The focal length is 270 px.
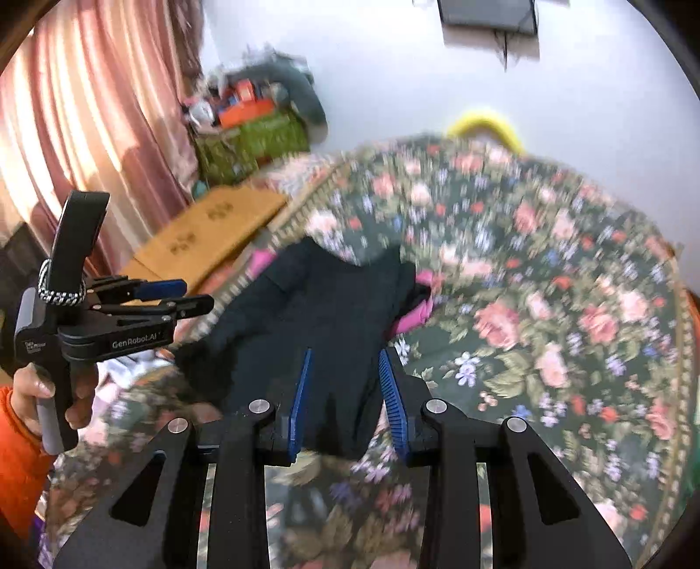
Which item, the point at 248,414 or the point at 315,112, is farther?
the point at 315,112

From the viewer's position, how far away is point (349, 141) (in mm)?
1360

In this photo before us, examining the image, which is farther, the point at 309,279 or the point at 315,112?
the point at 315,112

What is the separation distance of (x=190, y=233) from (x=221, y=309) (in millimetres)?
359

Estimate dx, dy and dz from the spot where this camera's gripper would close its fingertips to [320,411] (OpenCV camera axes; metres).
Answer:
(-0.016, 0.050, 0.051)

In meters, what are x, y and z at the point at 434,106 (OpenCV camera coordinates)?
(0.427, -0.855, 0.985)

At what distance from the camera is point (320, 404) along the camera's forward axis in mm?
184

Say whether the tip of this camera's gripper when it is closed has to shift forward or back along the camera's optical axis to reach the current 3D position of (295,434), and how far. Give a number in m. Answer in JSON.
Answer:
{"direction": "back", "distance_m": 0.060}

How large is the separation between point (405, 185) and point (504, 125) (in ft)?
2.949

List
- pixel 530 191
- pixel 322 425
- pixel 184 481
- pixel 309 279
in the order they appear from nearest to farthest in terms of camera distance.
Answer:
pixel 184 481 → pixel 322 425 → pixel 309 279 → pixel 530 191

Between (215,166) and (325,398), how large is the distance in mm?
1625

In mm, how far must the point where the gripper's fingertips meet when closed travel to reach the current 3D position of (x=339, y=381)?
70

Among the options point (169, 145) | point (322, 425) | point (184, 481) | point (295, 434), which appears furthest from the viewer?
point (169, 145)

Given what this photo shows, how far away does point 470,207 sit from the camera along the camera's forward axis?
40.3 centimetres

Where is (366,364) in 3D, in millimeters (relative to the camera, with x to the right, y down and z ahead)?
(18, 54, 194)

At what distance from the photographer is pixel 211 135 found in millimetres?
1171

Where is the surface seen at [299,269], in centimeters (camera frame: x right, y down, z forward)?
(-5.3, -2.7, 33.0)

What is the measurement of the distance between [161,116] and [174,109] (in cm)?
10.1

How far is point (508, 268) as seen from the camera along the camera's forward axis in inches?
12.64

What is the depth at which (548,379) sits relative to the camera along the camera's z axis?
17.5 cm

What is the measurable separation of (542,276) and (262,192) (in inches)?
26.32

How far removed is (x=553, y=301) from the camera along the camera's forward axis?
237mm

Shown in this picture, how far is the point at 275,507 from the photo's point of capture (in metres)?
0.140

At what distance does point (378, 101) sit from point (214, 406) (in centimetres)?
140.6

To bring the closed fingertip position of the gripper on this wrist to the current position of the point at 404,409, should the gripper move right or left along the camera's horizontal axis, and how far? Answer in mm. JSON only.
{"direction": "right", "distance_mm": 18}

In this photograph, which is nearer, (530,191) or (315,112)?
(530,191)

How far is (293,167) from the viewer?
82.8cm
